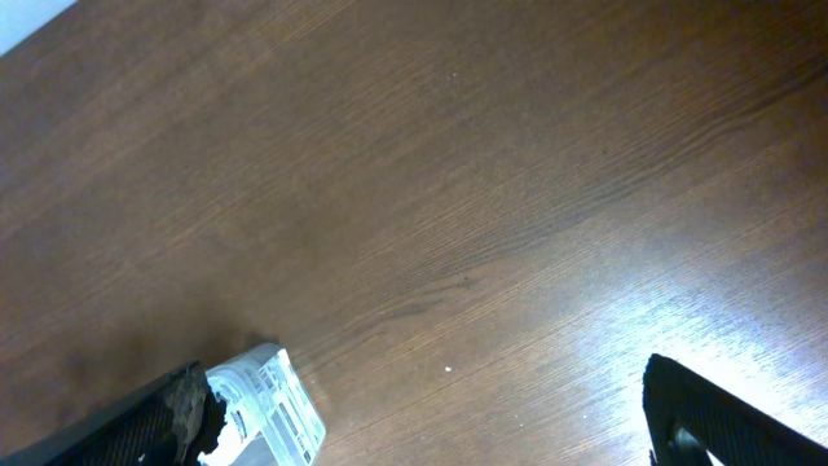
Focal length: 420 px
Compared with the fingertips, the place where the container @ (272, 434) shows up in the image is lower.
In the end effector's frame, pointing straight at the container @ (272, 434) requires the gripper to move down.
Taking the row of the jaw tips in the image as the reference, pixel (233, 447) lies below it.
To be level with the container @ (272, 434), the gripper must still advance 14.9cm.
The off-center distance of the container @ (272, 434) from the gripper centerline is 10.4cm left.
